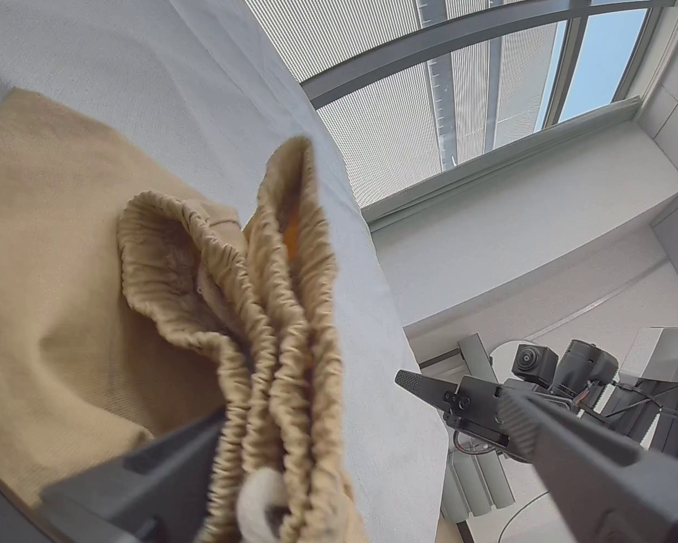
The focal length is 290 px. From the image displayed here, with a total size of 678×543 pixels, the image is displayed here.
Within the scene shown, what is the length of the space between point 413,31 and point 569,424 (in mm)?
1548

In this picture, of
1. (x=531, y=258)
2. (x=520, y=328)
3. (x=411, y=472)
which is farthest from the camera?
(x=520, y=328)

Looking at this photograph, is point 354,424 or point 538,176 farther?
point 538,176

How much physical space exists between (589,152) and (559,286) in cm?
120.4

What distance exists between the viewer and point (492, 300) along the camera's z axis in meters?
2.071

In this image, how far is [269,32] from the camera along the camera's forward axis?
0.932 metres

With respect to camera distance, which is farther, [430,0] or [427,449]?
[430,0]

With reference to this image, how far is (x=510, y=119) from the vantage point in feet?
5.288

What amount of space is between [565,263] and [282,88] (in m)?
2.325

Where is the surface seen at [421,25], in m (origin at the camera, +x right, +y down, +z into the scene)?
(0.351, -1.149, 1.015)

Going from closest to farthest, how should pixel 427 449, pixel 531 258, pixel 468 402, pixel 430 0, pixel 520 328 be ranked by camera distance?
pixel 468 402 < pixel 427 449 < pixel 430 0 < pixel 531 258 < pixel 520 328

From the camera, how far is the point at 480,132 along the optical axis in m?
1.626

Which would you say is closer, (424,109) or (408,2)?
(408,2)

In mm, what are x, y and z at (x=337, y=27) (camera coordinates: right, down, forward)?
(-35, -1037, 980)

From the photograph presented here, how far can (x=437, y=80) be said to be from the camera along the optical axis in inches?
48.49

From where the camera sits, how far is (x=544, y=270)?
1.784 m

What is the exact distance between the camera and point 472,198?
1872mm

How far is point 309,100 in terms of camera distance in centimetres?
115.0

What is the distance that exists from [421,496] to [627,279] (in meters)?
2.956

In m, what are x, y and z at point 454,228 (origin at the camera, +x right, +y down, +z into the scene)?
(0.809, -0.299, 1.883)

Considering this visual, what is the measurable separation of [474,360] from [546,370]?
2067 millimetres

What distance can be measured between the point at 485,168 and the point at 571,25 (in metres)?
1.122

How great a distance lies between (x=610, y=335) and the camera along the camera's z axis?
1.871m
